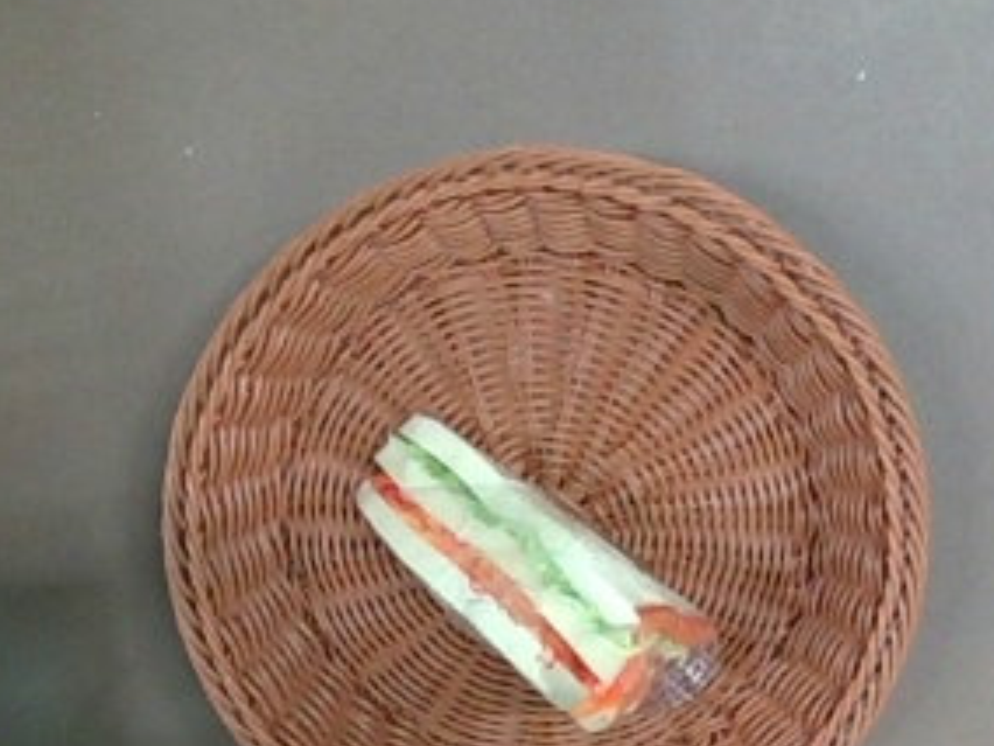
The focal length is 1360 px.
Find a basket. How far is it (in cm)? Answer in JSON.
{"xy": [614, 323], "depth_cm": 53.6}
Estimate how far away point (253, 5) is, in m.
0.524
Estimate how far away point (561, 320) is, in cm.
53.7
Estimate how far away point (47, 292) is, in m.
0.554
